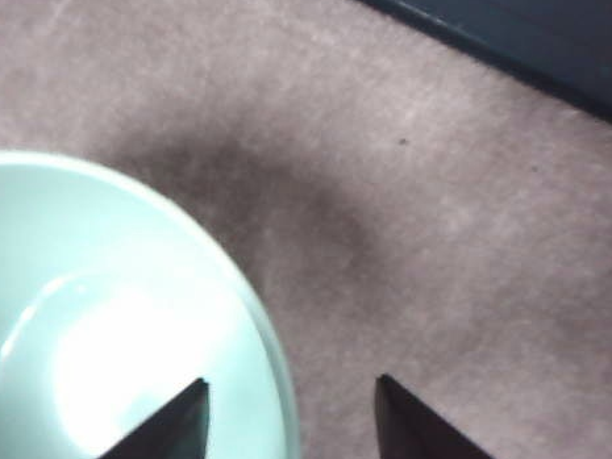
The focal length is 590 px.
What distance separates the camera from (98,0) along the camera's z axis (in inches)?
6.95

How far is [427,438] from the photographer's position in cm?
9.3

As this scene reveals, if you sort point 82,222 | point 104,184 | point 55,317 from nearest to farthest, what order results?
point 104,184 → point 82,222 → point 55,317

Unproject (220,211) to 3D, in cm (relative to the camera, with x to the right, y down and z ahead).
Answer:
(-2.4, -0.5, 16.9)

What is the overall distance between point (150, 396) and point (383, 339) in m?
0.07

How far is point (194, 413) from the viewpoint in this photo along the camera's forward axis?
0.10 meters

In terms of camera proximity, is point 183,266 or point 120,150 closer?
point 183,266

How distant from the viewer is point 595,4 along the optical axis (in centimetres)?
15.5

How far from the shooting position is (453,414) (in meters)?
0.16

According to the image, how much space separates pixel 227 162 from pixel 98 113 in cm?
4.2

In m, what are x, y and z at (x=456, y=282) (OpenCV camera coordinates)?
(0.040, 0.014, 0.158)

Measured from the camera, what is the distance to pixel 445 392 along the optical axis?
6.19 inches

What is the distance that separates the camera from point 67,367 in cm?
17.0

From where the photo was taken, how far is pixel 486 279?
15.7 centimetres

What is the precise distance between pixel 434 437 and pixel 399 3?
0.369 ft

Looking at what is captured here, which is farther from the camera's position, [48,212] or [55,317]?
[55,317]

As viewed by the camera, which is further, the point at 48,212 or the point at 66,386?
the point at 66,386

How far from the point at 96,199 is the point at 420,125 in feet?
0.28

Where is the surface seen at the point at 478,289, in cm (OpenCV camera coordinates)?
(4.5, 1.6, 15.8)

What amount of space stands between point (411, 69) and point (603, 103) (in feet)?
0.16

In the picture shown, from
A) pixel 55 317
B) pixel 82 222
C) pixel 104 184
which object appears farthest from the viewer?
pixel 55 317

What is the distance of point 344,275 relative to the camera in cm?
16.3

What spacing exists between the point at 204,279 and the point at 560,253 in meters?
0.09
